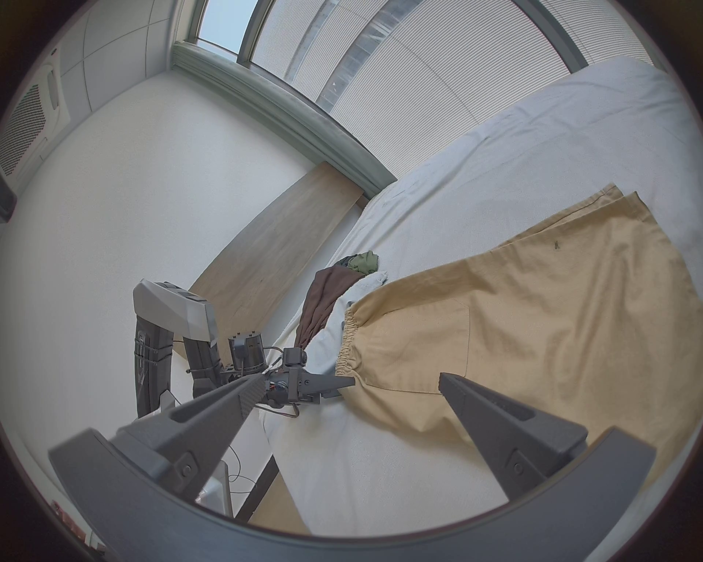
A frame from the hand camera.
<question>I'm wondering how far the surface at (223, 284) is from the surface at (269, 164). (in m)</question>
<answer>0.875</answer>
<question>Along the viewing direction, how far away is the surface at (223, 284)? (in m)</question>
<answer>0.809</answer>
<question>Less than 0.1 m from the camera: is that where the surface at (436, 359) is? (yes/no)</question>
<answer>No</answer>
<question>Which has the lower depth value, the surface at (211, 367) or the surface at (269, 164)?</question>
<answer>surface at (211, 367)</answer>
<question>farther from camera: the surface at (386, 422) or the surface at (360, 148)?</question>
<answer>surface at (360, 148)</answer>
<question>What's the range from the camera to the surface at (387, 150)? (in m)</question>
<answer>1.126</answer>
